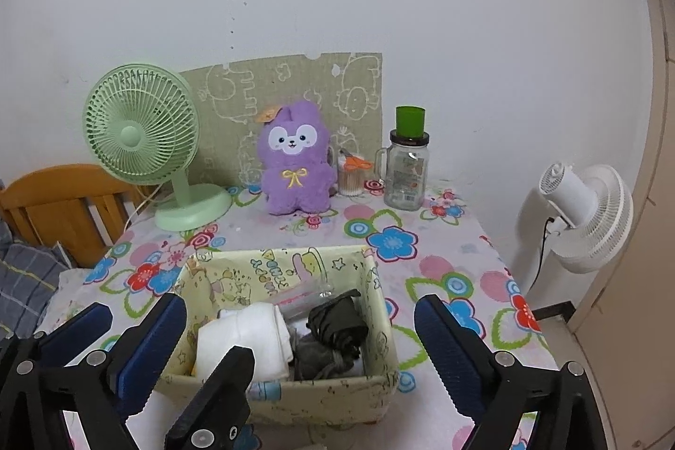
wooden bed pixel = (62, 209)
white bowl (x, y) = not found
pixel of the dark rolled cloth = (340, 327)
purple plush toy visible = yes
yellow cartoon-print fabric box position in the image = (340, 392)
